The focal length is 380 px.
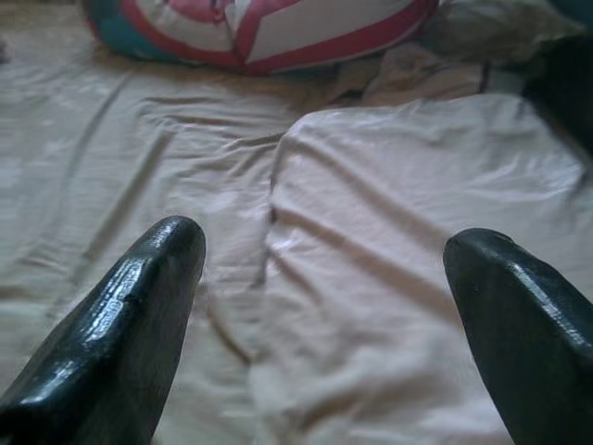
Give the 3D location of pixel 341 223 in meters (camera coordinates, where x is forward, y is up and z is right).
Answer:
(0.386, -0.003, 0.044)

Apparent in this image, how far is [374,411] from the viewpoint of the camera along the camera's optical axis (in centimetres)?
24.8

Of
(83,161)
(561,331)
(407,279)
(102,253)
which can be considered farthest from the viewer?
(83,161)

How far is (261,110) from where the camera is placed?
75.5 centimetres

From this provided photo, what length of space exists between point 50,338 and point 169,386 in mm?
28

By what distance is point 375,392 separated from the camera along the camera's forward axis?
0.256m

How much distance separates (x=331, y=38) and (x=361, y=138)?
288mm

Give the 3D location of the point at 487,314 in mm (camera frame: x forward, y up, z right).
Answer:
(82, -21, 42)

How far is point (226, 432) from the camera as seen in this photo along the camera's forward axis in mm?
334

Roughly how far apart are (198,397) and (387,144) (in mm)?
366

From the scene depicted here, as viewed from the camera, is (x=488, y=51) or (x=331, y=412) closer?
(x=331, y=412)

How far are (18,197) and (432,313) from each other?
2.024 ft

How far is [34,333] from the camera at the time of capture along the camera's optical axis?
15.87 inches

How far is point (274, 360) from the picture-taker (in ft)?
0.973

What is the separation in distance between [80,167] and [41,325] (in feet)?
1.027

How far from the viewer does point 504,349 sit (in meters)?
0.075

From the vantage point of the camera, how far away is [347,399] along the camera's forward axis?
255 millimetres

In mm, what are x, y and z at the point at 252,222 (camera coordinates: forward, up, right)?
(529, -1, -65)

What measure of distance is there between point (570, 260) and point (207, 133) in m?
0.592

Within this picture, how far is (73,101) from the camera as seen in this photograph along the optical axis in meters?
0.805

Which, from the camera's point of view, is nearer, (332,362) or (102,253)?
(332,362)

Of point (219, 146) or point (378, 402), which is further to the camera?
point (219, 146)

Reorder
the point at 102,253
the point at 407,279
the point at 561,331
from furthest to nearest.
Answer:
1. the point at 102,253
2. the point at 407,279
3. the point at 561,331
